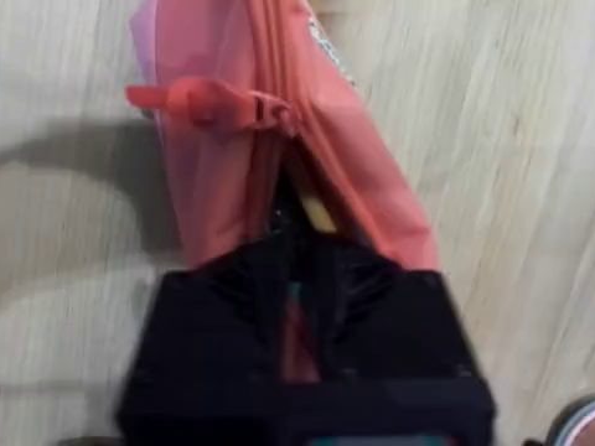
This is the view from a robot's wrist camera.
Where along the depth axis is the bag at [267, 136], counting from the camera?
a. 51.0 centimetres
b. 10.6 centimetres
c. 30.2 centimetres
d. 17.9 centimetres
d
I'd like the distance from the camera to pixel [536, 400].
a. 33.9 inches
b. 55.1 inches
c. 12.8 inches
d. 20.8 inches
c
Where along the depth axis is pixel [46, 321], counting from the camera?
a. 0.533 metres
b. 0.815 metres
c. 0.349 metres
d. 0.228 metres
d
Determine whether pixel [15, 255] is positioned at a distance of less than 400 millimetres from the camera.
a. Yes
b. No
a
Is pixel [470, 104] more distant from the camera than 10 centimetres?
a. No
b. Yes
b
